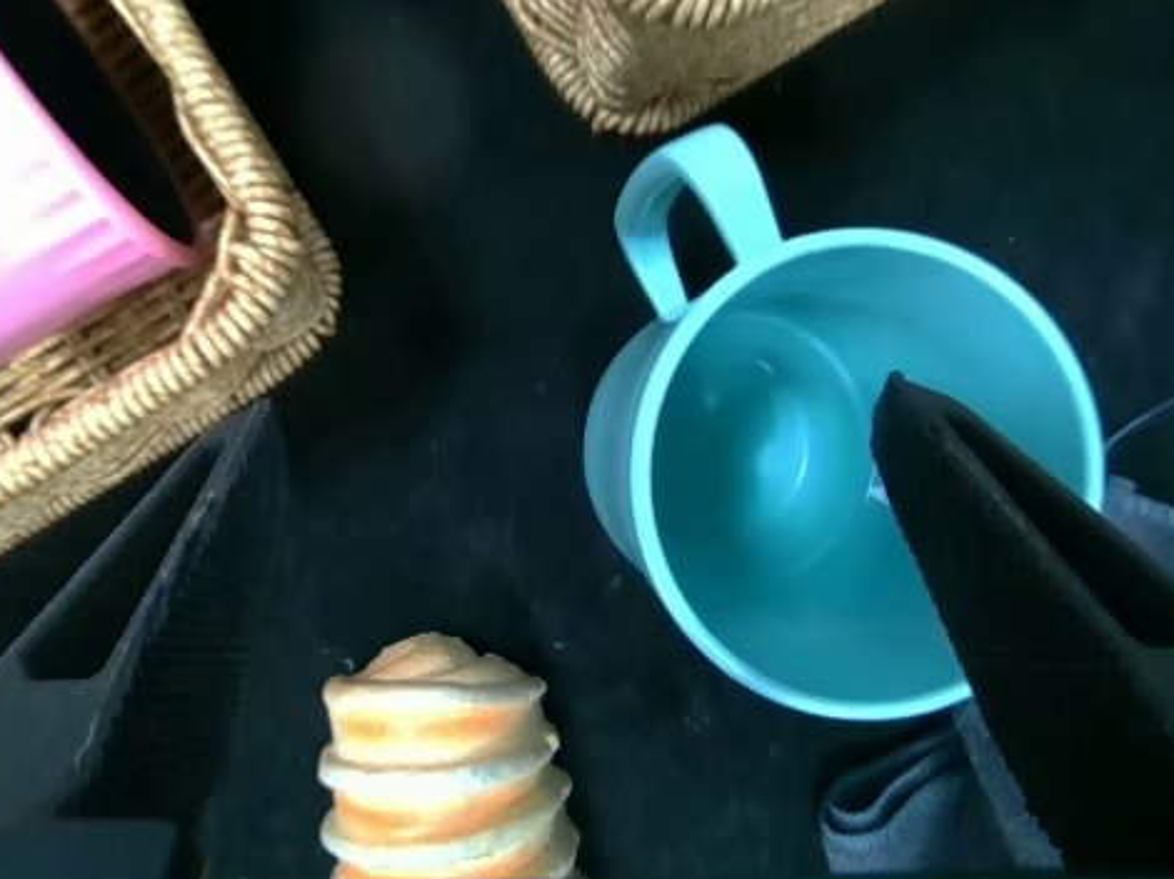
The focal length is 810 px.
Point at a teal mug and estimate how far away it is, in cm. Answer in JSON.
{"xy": [738, 495], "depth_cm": 21.4}
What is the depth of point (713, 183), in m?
0.131
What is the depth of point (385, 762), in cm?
18.6
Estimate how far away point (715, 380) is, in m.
0.211
